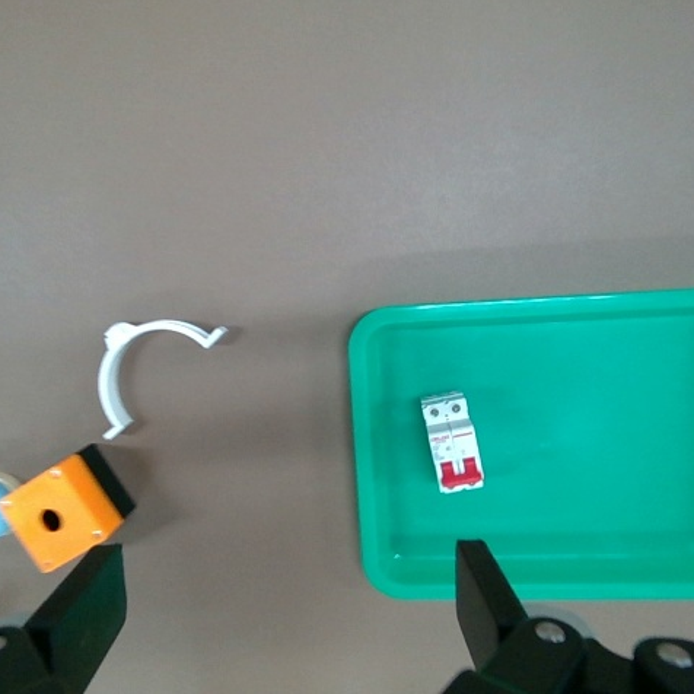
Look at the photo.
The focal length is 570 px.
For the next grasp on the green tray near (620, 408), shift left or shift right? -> Right.
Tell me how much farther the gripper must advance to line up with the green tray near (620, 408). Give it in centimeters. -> 31.3 cm.
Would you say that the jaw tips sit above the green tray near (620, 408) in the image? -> No.
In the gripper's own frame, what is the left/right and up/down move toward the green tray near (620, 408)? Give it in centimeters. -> 26.5 cm to the right, 3.1 cm down.
